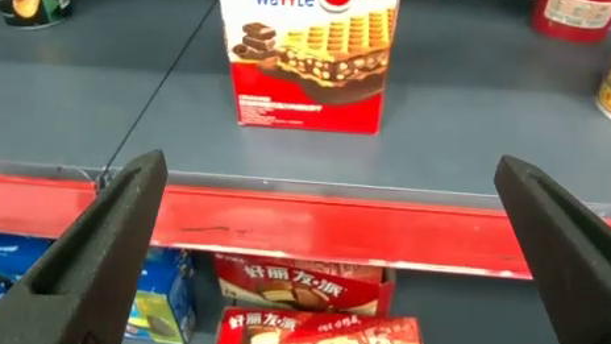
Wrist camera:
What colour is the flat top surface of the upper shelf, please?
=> The surface of the upper shelf is dark grey.
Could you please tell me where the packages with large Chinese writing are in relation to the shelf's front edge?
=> Below it
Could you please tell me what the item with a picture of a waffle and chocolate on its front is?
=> A box of waffle snacks
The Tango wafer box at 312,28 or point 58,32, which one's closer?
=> The Tango wafer box at 312,28
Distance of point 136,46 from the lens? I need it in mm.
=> 395 millimeters
